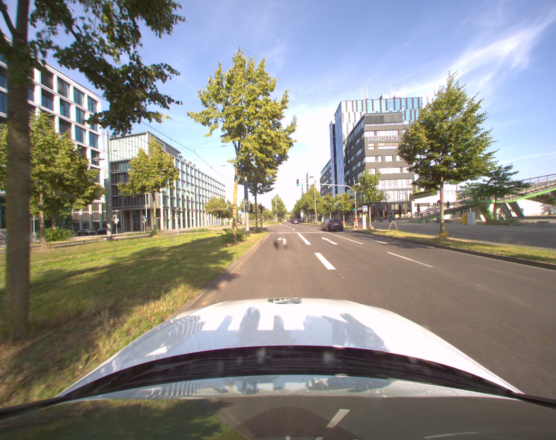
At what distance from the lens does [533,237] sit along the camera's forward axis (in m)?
12.9

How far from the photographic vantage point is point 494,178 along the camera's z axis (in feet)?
79.5

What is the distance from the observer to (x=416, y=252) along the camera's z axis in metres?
8.92

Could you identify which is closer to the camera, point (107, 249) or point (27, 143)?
point (27, 143)

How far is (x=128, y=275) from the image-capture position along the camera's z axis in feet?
17.6

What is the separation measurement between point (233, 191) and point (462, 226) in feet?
83.4

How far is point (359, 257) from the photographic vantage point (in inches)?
316

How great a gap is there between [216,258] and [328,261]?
396 cm

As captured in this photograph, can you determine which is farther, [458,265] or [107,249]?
[107,249]

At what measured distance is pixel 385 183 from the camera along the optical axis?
206ft

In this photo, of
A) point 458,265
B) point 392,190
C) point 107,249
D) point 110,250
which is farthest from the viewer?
point 392,190

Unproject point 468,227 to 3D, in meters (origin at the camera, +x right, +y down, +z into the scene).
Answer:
(19.52, 0.92, 21.80)

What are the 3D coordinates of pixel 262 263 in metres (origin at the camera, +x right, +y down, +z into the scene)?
(-0.68, 1.51, 7.07)

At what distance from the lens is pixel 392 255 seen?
8.33 meters

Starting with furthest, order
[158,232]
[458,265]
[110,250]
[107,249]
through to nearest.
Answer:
[158,232]
[107,249]
[110,250]
[458,265]

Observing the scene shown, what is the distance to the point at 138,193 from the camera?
75.1 feet

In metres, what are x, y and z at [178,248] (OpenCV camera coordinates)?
(-5.82, 1.62, 11.68)

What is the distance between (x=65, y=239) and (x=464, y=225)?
44489mm

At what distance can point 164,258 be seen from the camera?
8.49m

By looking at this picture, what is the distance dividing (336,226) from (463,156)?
41.5ft

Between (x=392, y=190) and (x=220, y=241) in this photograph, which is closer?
(x=220, y=241)

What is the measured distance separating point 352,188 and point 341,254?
1553cm

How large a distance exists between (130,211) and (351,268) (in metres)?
78.3
